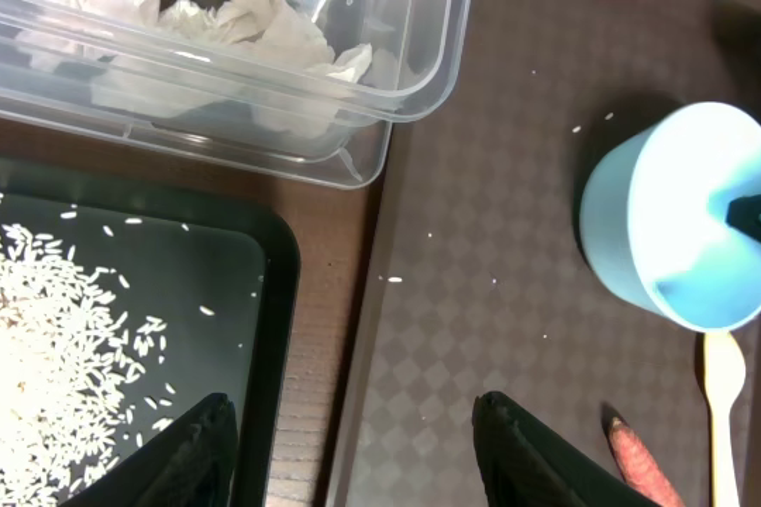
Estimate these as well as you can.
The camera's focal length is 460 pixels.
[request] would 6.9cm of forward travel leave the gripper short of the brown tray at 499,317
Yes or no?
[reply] Yes
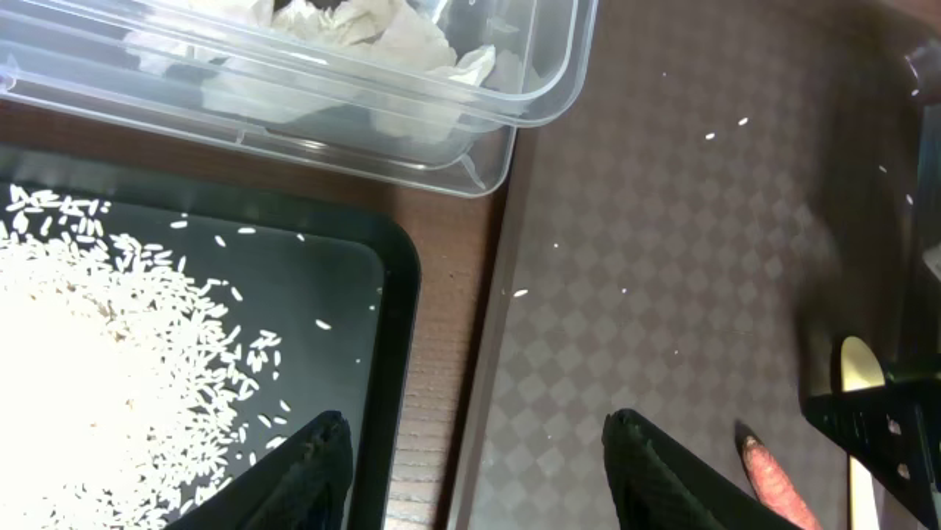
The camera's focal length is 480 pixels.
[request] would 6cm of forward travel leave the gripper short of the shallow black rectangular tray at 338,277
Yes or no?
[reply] Yes
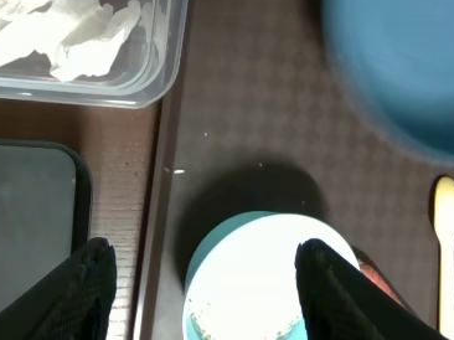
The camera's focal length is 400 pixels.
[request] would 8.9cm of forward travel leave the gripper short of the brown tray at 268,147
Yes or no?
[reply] Yes
